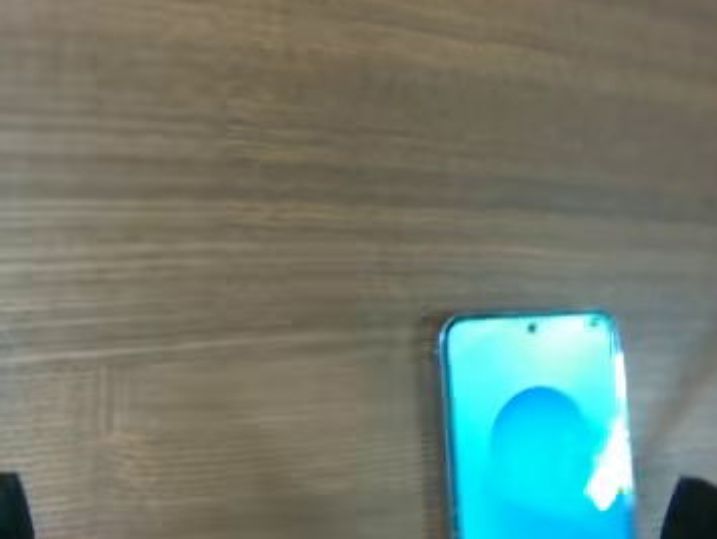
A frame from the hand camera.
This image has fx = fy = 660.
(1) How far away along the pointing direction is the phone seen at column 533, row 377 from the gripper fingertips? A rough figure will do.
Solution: roughly 12 cm
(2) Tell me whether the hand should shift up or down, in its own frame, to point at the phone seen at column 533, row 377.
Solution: down
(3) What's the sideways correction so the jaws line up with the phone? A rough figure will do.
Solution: right: 6 cm
